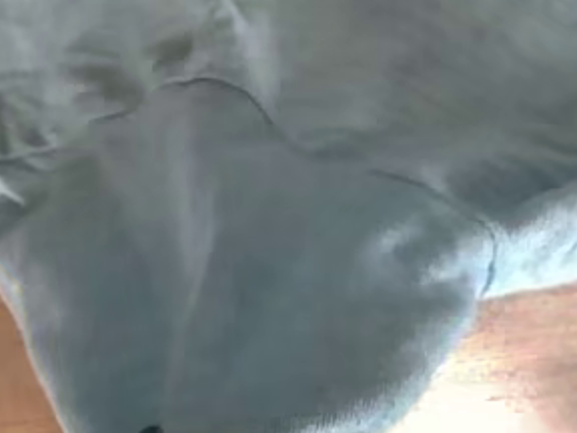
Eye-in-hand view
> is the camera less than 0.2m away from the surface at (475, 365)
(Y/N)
N
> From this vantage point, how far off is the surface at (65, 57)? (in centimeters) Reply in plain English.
In camera coordinates, the surface at (65, 57) has a depth of 23.5cm.
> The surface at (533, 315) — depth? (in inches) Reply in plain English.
From the viewpoint of this photo, the surface at (533, 315) is 14.5in away.
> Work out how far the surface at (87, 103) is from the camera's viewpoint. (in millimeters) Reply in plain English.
In this image, the depth of the surface at (87, 103) is roughly 237mm.
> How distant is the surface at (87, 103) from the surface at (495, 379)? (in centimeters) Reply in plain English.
The segment joining the surface at (495, 379) and the surface at (87, 103) has a length of 26.3cm.
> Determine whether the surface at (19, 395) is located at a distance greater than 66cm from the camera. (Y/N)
N
